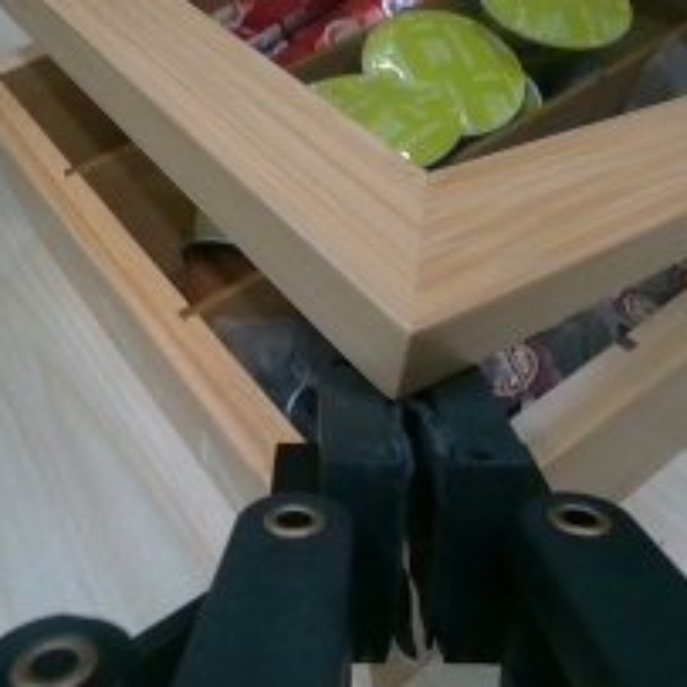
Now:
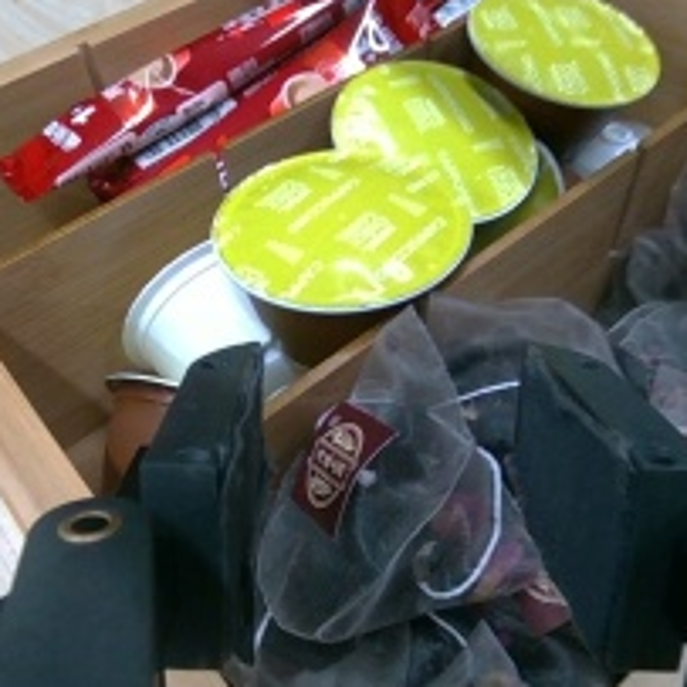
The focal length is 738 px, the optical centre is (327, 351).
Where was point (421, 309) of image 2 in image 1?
hidden
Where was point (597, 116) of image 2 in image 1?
[575, 56]
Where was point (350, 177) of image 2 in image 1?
[372, 93]
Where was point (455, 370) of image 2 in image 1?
hidden
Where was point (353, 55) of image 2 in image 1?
[383, 6]
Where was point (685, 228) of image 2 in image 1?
hidden
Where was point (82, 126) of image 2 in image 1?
hidden
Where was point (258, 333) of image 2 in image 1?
hidden
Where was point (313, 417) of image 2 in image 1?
hidden
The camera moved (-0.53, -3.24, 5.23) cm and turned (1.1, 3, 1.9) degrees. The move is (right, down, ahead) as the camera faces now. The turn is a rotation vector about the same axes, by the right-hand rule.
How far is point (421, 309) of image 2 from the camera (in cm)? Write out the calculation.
Same point in image 1: hidden, so can't triangulate
Depth by eye ~ 14.1 cm
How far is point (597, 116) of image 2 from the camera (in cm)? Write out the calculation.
Same point in image 1: (575, 56)
Lens distortion: small
With the camera's turn undone = (575, 56) rotated by (-1.1, -3, -1.9) degrees = (522, 70)
Parallax in x = 522 - 597 = -75 px
Pixels from centre = 522 - 327 = 195 px
Depth = (focal length * move right - pixels from centre * move ahead) / parallax = (738 * (-0.53) - 195 * 5.23) / (-75) = (-391.14 - 1019.85) / (-75) = -1410.99 / (-75) = 18.8 cm
